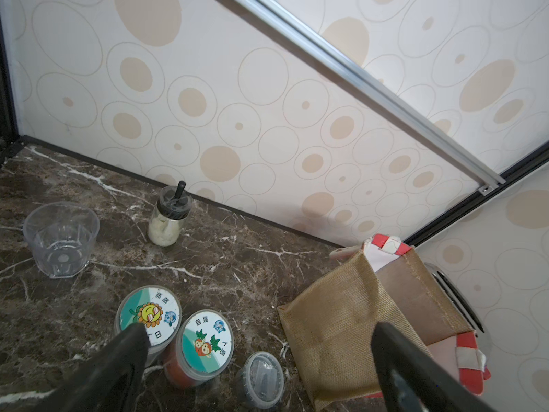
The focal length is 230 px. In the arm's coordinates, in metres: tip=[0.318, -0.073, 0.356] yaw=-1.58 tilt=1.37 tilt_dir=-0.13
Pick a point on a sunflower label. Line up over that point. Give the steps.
Sunflower label: at (150, 308)
Going straight down, the gripper lands: below the image
Gap right in the image ≈ -0.026 m
Gap up in the image ≈ 0.120 m
Image right, in the arm's axes = (cos(yaw), sin(yaw)) = (cos(-1.58), sin(-1.58)) = (-0.009, -1.000)
Image up, in the arm's axes = (-sin(yaw), cos(yaw)) = (1.000, -0.009)
Move = gap right × image right + gap up × image up = -0.026 × (-0.009, -1.000) + 0.120 × (1.000, -0.009) = (0.120, 0.025) m
New position = tip + move = (0.318, -0.073) + (0.120, 0.025) = (0.438, -0.048) m
Length of the move = √(0.120² + 0.025²) = 0.123 m
Lined up already (within 0.02 m)? 0.123 ≥ 0.02, so no
